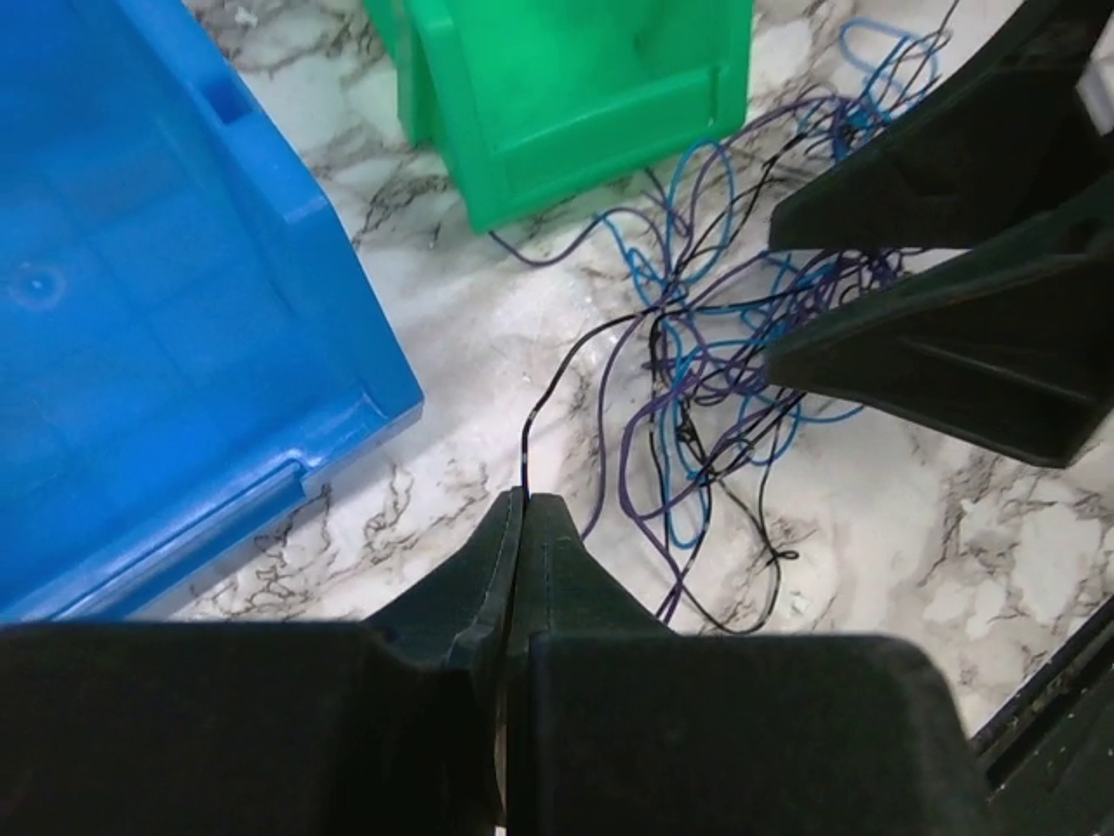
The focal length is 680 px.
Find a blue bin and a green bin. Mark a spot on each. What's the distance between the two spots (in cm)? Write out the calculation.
Blue bin: at (199, 349), depth ≈ 23.4 cm
Green bin: at (543, 100), depth ≈ 28.4 cm
Gap across the image ≈ 16.1 cm
Depth gap = 28.4 − 23.4 = 5.0 cm
Distance = √(gap across the image² + depth gap²) = √(16.1² + 5.0²) = 16.9 cm
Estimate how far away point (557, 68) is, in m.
0.29
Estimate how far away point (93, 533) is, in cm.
21.7
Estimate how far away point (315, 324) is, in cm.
20.1
